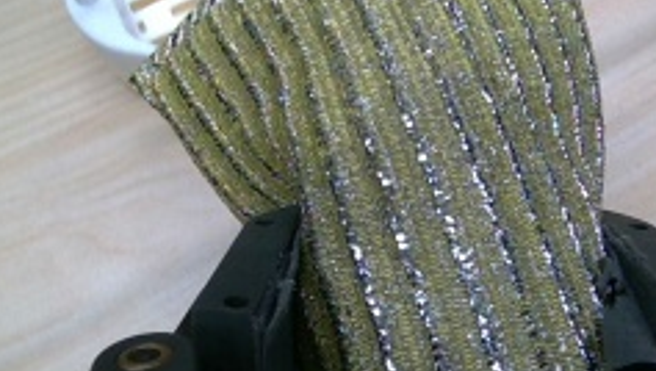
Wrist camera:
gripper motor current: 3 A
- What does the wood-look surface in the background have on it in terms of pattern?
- It has a pale, streaky wood grain.
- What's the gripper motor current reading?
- 3 A
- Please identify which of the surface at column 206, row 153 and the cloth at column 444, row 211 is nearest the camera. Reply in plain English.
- The cloth at column 444, row 211, I think.
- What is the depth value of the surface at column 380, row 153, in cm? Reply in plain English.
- It's roughly 9.1 cm from the lens.
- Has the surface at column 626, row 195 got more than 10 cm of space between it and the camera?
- Yes
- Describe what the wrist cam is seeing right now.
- A piece of ribbed olive-gold fabric with shiny silver stripes fills most of the view, between black gripper parts at the bottom left and right. Behind it is a light wood-grain surface. A white rounded object is partly visible at the top left.
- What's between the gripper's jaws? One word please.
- Fabric
